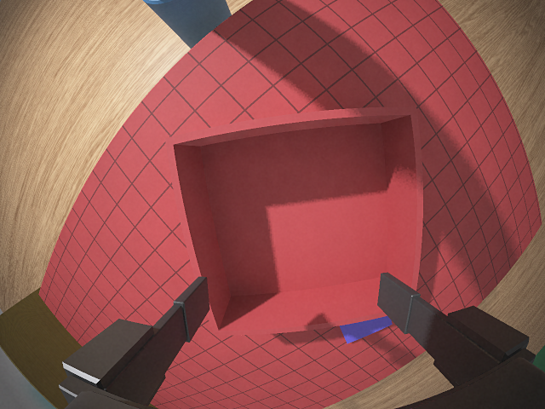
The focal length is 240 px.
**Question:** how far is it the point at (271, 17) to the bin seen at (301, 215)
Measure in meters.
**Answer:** 0.206 meters.

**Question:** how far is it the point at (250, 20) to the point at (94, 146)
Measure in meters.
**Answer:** 1.277 meters.

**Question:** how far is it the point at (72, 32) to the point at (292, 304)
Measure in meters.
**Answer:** 1.945 meters.

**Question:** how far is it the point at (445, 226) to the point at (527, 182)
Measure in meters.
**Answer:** 0.191 meters.

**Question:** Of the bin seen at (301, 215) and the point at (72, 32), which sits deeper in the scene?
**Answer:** The point at (72, 32).

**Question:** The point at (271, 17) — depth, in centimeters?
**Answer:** 18.7 centimeters.

